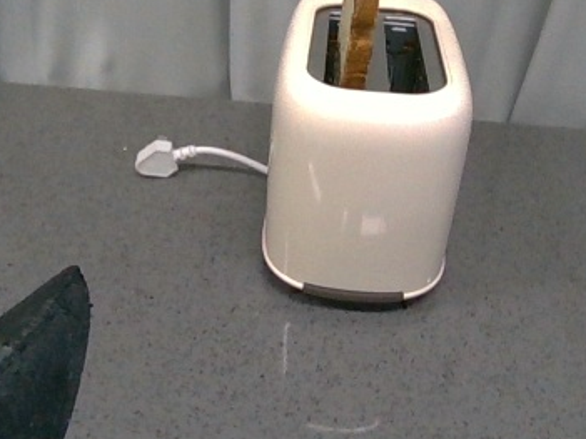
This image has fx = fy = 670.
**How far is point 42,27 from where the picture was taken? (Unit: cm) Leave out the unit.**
71.0

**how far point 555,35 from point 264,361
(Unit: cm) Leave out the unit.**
43.7

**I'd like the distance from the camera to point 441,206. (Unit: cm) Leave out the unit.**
43.9

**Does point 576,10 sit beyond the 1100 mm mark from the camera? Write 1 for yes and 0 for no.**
0

